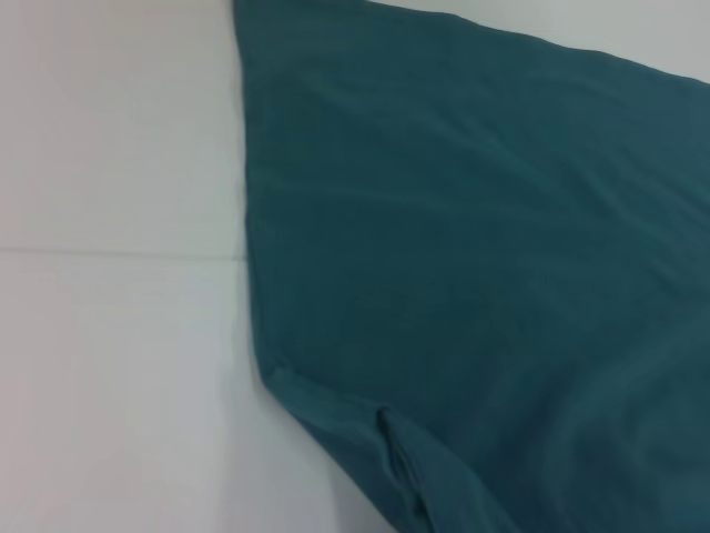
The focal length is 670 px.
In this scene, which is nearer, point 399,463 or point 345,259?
point 399,463

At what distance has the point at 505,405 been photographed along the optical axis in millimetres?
294

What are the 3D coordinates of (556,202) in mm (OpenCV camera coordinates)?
(129, -42, 418)

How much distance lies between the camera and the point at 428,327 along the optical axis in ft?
1.03

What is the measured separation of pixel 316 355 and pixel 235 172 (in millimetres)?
122

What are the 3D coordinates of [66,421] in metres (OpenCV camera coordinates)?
(-0.098, 0.053, 0.239)

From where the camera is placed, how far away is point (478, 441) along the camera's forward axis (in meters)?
0.28

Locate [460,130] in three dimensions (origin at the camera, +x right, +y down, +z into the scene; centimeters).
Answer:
(7.5, -9.2, 44.6)

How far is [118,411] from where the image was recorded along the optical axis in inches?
9.71

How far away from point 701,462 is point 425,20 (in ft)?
1.28

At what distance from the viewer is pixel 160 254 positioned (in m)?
0.30

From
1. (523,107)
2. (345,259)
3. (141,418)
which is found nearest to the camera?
(141,418)

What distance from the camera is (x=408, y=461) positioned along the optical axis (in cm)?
25.5

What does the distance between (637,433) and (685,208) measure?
216 mm

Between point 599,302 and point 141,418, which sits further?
point 599,302

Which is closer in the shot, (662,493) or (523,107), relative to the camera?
(662,493)

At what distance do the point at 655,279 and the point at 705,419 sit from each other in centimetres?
9.6

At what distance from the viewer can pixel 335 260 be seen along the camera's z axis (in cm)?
32.9

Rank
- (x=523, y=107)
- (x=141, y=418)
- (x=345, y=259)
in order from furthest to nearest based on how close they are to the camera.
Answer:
(x=523, y=107)
(x=345, y=259)
(x=141, y=418)

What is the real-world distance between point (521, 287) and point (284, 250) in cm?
12.6

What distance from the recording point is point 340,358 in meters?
0.29

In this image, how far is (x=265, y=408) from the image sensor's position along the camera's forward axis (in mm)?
264

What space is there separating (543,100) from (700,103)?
0.585ft
